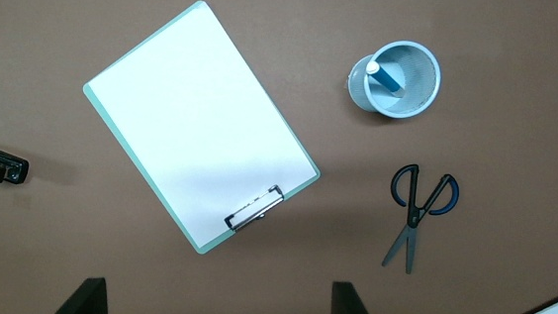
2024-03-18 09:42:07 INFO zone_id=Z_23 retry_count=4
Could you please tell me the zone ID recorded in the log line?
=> The zone ID recorded in the log line is Z_23.
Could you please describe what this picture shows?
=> A clipboard with blank white paper, an open pair of dark-handled scissors, and a light blue cup with a blue and white item inside are laid out on a brown surface, with dark objects partly visible at the edges.
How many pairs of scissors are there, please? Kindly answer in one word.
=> One
wrist cam: the blue marker at (386,80) above or below the jaws' center line, how far
Reply in plain English.
=> To bring the jaws onto the blue marker at (386,80) vertically in the wrist view, the gripper should travel 11.1 centimeters up.
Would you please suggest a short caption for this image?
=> Simple office supplies arranged on a plain brown surface.
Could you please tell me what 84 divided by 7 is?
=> 84 divided by 7 is 12.
how far till the fingertips are even with the blue marker at (386,80)
Reply in plain English.
=> The forward offset of the blue marker at (386,80) from the gripper's fingertips along the gripper's pointing direction is 34.0 centimeters.
Tell me the sideways offset of the blue marker at (386,80) relative to the end effector. Reply in plain English.
=> Measured sideways from the fingers, the position of the blue marker at (386,80) is 19.2 centimeters to the right.
